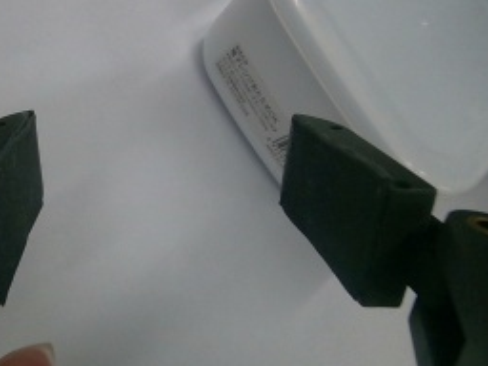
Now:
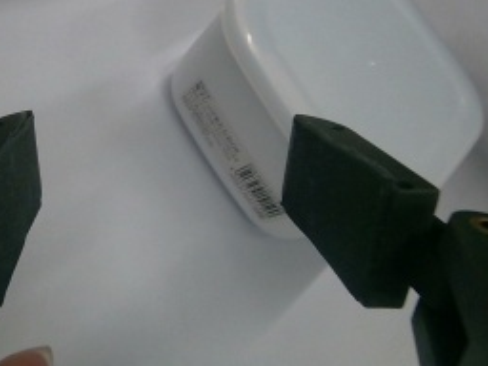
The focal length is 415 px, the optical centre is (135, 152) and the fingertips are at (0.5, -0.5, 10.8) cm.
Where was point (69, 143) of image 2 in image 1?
[86, 120]
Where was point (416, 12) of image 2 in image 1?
out of view
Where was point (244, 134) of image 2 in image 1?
[285, 101]
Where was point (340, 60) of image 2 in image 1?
[392, 17]
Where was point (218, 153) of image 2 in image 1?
[254, 123]
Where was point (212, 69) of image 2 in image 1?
[251, 31]
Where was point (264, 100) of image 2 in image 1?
[309, 62]
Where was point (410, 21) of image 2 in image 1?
out of view
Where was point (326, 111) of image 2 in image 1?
[377, 75]
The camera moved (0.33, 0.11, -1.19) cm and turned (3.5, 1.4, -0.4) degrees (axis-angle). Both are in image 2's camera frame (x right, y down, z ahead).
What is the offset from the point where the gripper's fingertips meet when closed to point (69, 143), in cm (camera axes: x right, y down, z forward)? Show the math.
Same point in image 1: (86, 120)
Lens distortion: small
With the camera's turn undone = (86, 120) rotated by (-3.5, -1.4, 0.4) degrees = (76, 145)
Parallax in x = 76 − 69 = 7 px, too small to triangulate
Depth by eye ≈ 17.9 cm
Right of the camera = (x − centre x) × depth ÷ focal length = (69 − 135) × 17.9 ÷ 415 = -2.8 cm
Down from the camera = (y − centre y) × depth ÷ focal length = (143 − 152) × 17.9 ÷ 415 = -0.4 cm
Offset = (right, down, depth) − fingertips = (-2.8, -0.4, 17.9) − (0.5, -0.5, 10.8) = (-3.3, 0.1, 7.1) cm
Would the fingertips close on that exact spot? no
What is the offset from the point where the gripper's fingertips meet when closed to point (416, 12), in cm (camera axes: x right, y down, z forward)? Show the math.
Same point in image 1: out of view, so can't triangulate
Depth by eye ≈ 21.0 cm
Right of the camera ≈ 14.4 cm
Down from the camera ≈ -7.2 cm
Offset = (right, down, depth) − fingertips = (14.4, -7.2, 21.0) − (0.5, -0.5, 10.8) = (13.9, -6.7, 10.2) cm
Would the fingertips close on that exact spot? no
